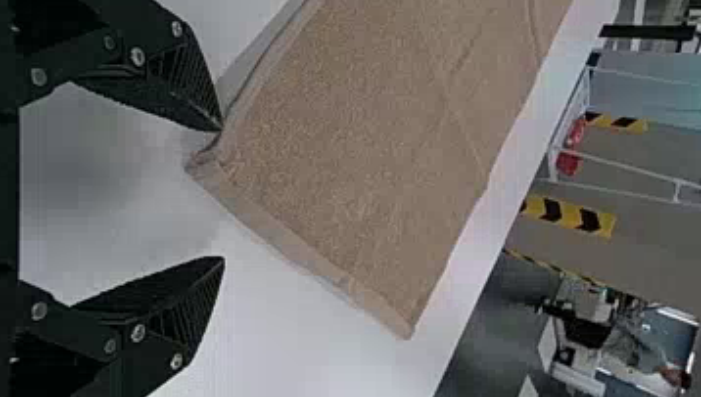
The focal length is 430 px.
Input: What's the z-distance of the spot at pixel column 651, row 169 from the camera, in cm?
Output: It's about 206.0 cm away.
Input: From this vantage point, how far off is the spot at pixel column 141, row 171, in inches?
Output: About 8.1 in from the camera.
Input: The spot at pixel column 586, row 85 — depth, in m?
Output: 2.196 m, roughly.
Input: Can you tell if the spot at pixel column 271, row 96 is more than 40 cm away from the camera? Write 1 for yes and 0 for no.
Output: 0
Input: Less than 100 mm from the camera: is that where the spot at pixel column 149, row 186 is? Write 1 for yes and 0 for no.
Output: 0
